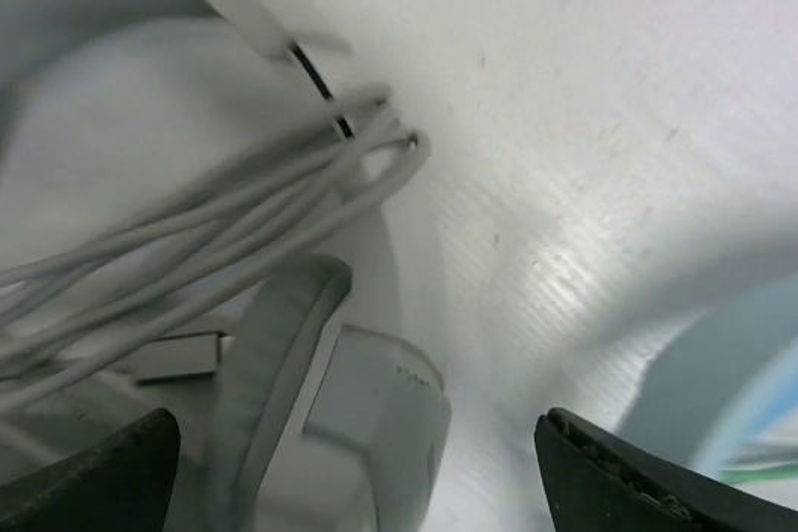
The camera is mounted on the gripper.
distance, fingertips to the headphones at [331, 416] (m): 0.02
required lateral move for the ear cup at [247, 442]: left
